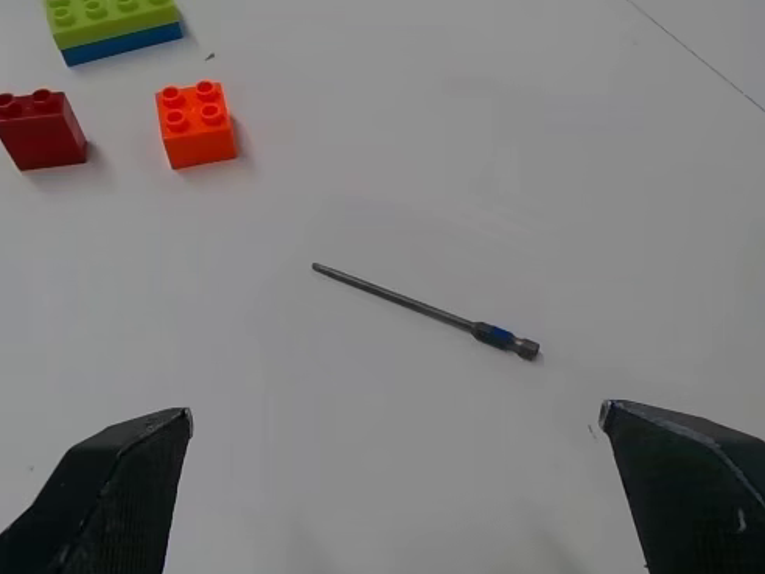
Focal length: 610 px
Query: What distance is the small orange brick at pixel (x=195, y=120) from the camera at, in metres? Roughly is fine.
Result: 0.27 m from the camera.
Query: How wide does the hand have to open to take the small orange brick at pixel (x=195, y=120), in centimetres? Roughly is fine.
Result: 3 cm wide.
